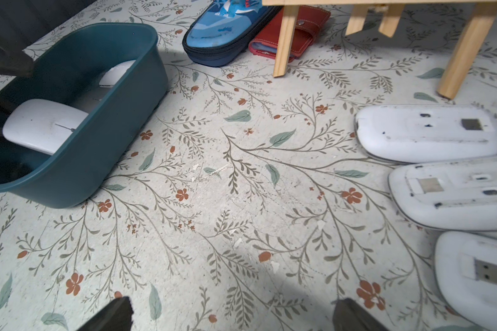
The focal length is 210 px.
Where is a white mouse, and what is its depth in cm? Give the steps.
Pixel: (41, 123)
Opposite edges: (35, 150), (52, 101)
Apparent span = √((52 - 35)² + (150 - 101)²) = 52 px
Physical span ≈ 5.7 cm
Depth = focal length · physical span / apparent span = 210 · 5.7 / 52 = 23.0 cm
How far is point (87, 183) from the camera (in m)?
0.226
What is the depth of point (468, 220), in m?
0.147
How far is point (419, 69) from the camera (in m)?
0.255
